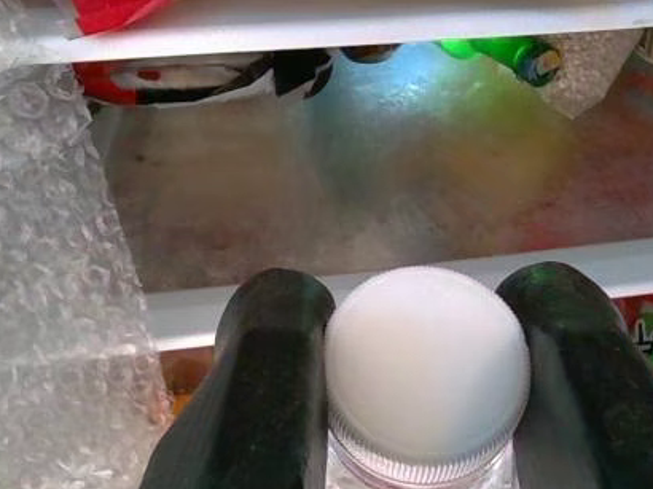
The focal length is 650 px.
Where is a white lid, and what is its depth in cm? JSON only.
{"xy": [426, 352], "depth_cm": 8.4}
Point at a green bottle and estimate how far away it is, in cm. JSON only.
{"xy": [532, 59], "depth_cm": 45.0}
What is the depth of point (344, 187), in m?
0.41
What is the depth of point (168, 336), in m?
0.31
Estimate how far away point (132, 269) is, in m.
0.25
